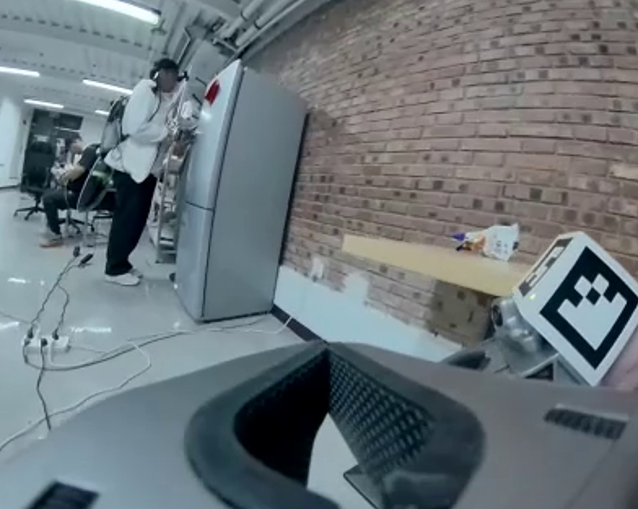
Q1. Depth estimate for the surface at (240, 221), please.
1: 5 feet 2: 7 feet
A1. 1

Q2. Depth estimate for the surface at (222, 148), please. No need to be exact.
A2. 4 feet.

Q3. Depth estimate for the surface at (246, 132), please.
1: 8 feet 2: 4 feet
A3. 2

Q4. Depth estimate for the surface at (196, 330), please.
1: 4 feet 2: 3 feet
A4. 1

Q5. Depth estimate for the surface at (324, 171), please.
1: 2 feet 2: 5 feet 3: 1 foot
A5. 2

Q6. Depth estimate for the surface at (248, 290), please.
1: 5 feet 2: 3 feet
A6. 1

